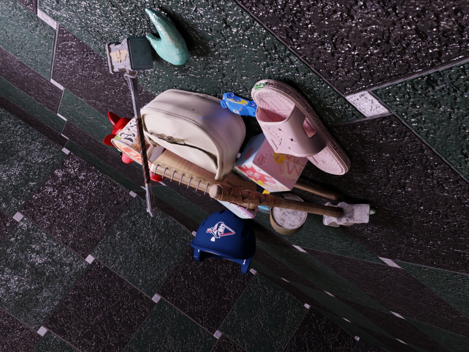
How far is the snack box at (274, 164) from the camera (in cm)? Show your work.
Edge pixels: (243, 149), (297, 180)
Real size across the view ≈ 11.8 cm
Size in the image = √((297 - 243)² + (180 - 149)²) = 62 px
Focal length ≈ 450 px
Distance = focal length × real size / size in the image = 450 × 11.8 / 62 = 85.6 cm
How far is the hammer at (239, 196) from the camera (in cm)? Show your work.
Edge pixels: (209, 196), (369, 217)
Real size across the view ≈ 31.2 cm
Size in the image = √((369 - 209)² + (217 - 196)²) = 161 px
Distance = focal length × real size / size in the image = 450 × 31.2 / 161 = 87.2 cm
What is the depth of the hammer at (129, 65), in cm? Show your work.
Edge pixels: (126, 37), (155, 212)
Real size across the view ≈ 32.3 cm
Size in the image = √((155 - 126)² + (212 - 37)²) = 177 px
Distance = focal length × real size / size in the image = 450 × 32.3 / 177 = 82.1 cm
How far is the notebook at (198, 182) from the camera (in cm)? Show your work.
Edge pixels: (150, 168), (258, 208)
Real size across the view ≈ 24.5 cm
Size in the image = √((258 - 150)² + (208 - 168)²) = 115 px
Distance = focal length × real size / size in the image = 450 × 24.5 / 115 = 95.9 cm
